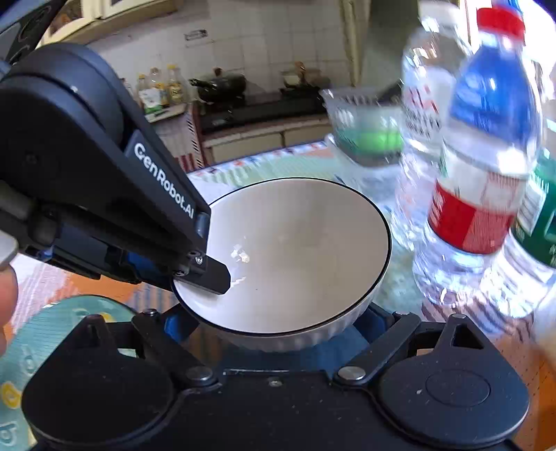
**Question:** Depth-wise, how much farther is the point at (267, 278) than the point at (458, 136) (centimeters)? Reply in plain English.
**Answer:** The point at (267, 278) is farther by 6 centimetres.

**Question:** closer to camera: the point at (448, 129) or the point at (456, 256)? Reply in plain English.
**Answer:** The point at (448, 129) is nearer the lens.

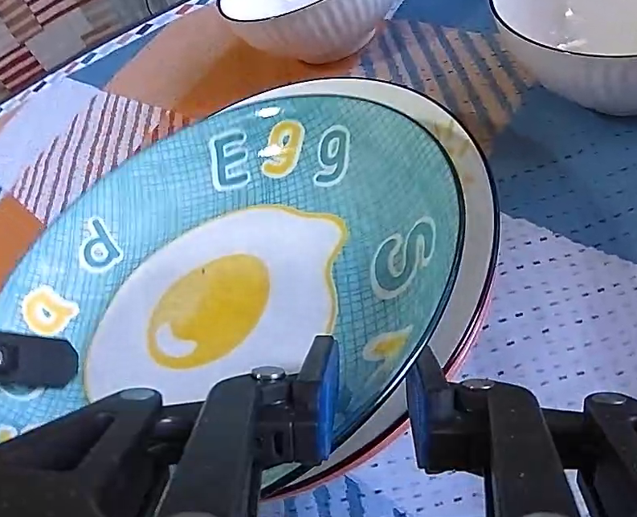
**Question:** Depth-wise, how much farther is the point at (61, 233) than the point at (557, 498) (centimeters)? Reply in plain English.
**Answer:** The point at (61, 233) is farther by 18 centimetres.

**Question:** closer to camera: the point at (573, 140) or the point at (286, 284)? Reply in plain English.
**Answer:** The point at (286, 284) is nearer the lens.

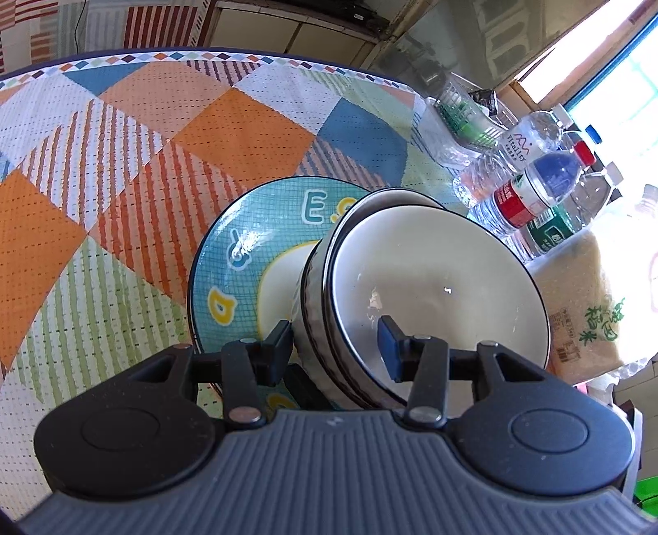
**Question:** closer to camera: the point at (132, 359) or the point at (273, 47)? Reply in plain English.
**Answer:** The point at (132, 359) is nearer the lens.

